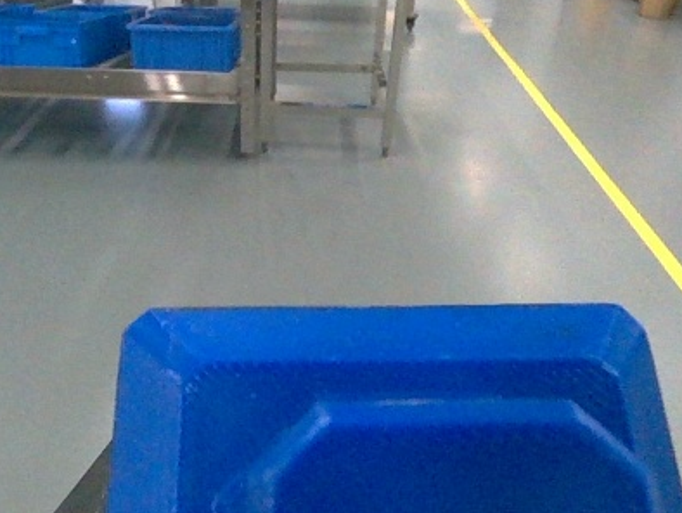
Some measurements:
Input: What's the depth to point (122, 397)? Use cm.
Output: 6.6 centimetres.
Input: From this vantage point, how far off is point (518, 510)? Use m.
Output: 0.061 metres.
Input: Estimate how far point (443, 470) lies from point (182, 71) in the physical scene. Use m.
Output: 2.436 metres.
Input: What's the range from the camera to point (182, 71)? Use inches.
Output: 92.3 inches.
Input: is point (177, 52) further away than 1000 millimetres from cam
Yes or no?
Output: Yes.
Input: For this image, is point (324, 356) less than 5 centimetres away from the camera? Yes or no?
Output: No.
